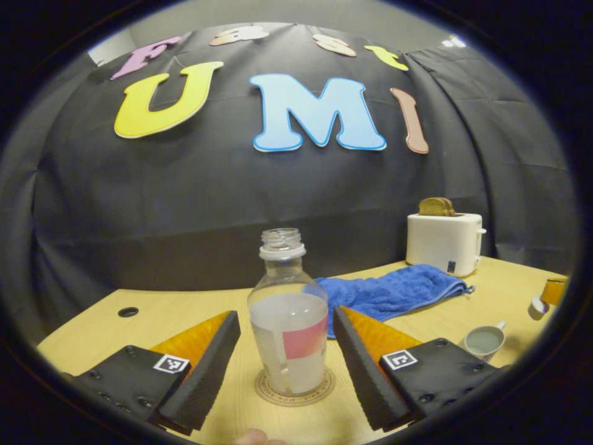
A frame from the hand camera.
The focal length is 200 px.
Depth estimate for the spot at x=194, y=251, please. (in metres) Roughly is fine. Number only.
0.43

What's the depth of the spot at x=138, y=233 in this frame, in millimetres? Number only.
392

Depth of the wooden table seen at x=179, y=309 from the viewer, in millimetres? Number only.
356

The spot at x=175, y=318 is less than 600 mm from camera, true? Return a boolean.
True

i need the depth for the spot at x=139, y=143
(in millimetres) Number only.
369

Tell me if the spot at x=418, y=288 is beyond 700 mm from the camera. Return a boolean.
False

